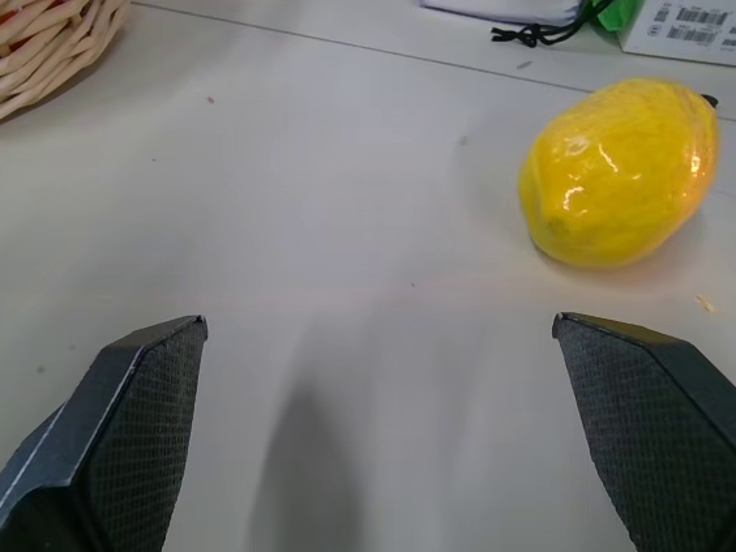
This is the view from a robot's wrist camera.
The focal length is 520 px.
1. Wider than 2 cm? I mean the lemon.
yes
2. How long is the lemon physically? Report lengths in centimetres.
~7.4 cm
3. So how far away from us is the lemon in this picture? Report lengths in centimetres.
~15.0 cm
